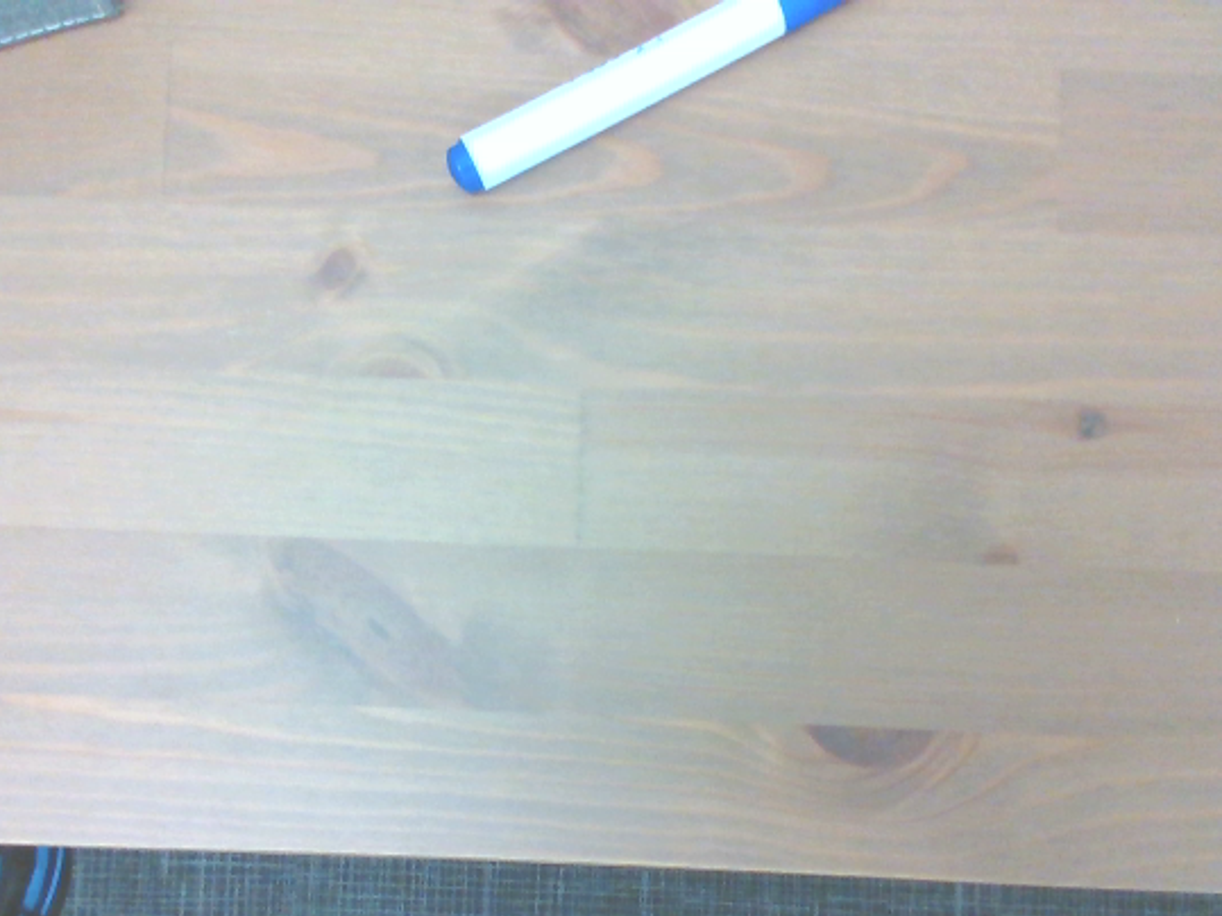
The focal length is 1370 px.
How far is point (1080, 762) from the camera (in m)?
0.386
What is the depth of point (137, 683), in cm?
38.4
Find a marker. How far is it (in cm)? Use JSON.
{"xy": [629, 91], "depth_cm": 38.5}
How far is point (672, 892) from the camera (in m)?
1.069
